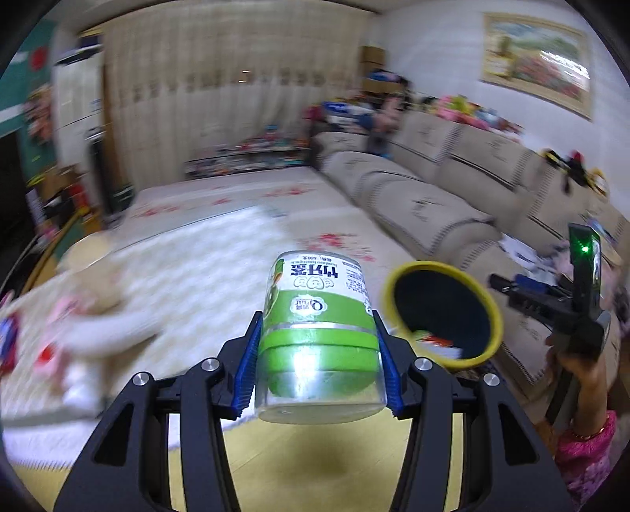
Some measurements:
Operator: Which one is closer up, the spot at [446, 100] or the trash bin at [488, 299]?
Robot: the trash bin at [488, 299]
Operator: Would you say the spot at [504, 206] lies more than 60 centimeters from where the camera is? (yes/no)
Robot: yes
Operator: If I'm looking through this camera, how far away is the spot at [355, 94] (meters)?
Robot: 2.248 meters
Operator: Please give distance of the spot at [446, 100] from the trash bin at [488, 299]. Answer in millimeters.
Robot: 1994 millimeters
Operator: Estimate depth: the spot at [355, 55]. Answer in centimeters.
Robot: 207.3 centimeters
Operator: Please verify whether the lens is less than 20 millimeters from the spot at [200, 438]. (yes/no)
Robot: no
